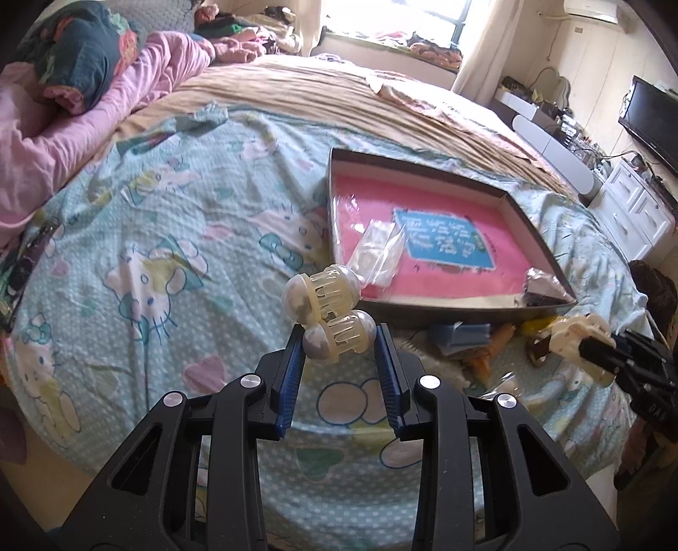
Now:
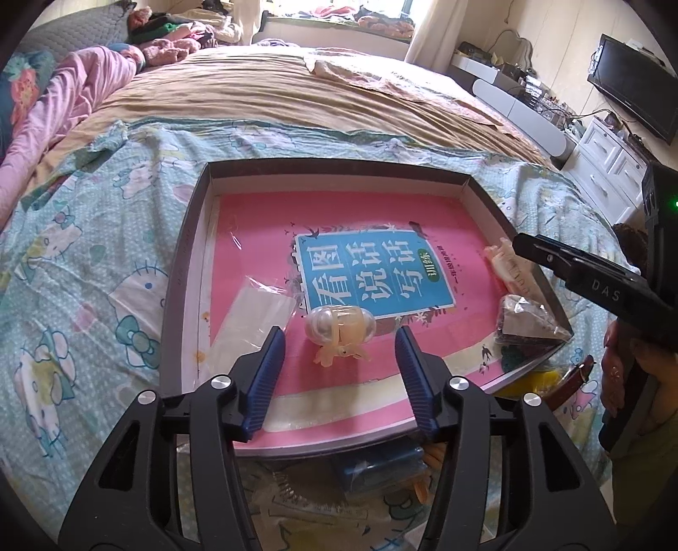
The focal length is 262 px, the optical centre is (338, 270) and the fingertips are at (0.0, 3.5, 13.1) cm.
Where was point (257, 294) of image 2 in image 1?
[379, 232]
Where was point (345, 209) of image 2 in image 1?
[422, 199]
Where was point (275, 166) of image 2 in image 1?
[379, 161]
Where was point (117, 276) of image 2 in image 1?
[253, 208]
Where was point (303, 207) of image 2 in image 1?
[395, 193]
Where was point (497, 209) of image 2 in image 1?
[527, 219]
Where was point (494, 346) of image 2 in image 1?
[521, 300]
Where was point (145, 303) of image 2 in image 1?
[285, 228]
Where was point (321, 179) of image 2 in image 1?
[406, 176]
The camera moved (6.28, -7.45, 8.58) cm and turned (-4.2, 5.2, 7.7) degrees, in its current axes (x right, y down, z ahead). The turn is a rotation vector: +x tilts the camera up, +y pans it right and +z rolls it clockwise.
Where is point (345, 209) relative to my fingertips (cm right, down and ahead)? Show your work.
Match in image 1: (422, 199)
Lens distortion: too large to triangulate
Depth by eye ≈ 24.9 cm
Right of the camera ≈ 0.7 cm
Down from the camera ≈ -6.0 cm
From the fingertips = (right, down, depth) - fingertips = (0.7, -6.0, 24.9) - (0.0, 3.5, 13.1) = (0.7, -9.5, 11.8) cm
Between the fingers? no
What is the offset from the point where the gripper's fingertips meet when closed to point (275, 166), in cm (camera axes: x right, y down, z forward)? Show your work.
Match in image 1: (379, 161)
Lens distortion: too large to triangulate
Depth by eye ≈ 22.8 cm
Right of the camera ≈ -6.0 cm
Down from the camera ≈ -9.8 cm
From the fingertips = (right, down, depth) - fingertips = (-6.0, -9.8, 22.8) - (0.0, 3.5, 13.1) = (-6.0, -13.3, 9.7) cm
Between the fingers? no
